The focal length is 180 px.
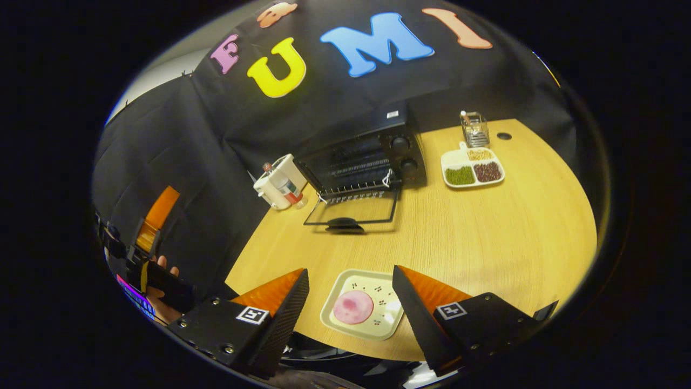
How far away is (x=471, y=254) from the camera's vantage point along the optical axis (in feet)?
0.735

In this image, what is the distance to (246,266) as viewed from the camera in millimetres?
512

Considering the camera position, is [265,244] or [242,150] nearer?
[265,244]

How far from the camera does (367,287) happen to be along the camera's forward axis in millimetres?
274

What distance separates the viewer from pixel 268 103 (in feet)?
2.183

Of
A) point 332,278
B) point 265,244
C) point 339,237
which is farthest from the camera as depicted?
point 265,244

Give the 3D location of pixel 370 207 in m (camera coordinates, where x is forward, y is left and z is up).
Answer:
(0.429, -0.057, -0.027)

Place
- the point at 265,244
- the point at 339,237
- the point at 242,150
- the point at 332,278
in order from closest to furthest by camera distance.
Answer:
1. the point at 332,278
2. the point at 339,237
3. the point at 265,244
4. the point at 242,150

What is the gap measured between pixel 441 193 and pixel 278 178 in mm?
504

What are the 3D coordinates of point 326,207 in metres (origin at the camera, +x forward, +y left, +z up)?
(0.515, 0.060, -0.031)

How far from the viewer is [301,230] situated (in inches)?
20.40

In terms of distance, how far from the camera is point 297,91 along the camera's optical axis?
0.593m

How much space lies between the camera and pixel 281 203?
2.119 feet

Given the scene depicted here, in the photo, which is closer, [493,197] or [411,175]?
[493,197]

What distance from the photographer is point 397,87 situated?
473 mm

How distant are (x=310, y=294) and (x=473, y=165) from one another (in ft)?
1.704

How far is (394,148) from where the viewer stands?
34.1cm

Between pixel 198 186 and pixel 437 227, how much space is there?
149.9cm

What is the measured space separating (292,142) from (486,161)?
2.721 ft

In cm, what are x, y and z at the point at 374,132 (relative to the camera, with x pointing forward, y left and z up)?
(34.1, -5.8, 15.7)

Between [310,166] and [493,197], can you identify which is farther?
[310,166]

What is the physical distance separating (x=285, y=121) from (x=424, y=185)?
70.4cm

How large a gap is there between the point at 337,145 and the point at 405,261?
322 mm
